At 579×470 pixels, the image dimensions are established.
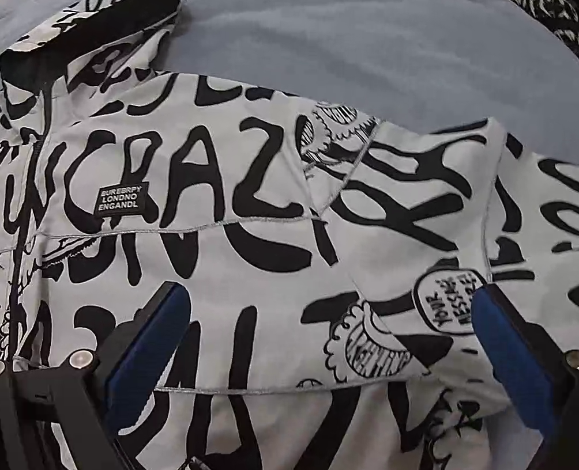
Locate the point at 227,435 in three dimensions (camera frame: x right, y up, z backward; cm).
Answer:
(-3.8, -11.5, -17.7)

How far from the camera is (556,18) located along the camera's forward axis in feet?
1.969

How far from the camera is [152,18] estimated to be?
0.389 meters

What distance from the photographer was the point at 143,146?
300mm

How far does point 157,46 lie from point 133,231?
0.257 m

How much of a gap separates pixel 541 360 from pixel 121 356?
0.104 meters

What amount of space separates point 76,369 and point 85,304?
189 millimetres

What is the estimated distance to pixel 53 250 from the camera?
0.258 m

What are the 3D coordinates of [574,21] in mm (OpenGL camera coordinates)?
(727, 535, -564)

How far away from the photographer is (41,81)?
14.17 inches

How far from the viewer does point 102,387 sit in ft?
0.235

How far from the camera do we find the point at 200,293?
0.752ft

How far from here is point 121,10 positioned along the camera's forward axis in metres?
0.376

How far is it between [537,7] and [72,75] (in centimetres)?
108.2

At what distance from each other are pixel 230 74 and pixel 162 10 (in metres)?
0.174

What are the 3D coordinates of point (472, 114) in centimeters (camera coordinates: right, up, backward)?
(18.1, 11.7, -30.5)

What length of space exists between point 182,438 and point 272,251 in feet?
0.450

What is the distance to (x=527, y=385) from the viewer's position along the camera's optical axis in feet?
0.222

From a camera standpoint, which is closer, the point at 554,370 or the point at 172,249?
the point at 554,370

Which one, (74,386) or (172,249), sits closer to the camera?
(74,386)
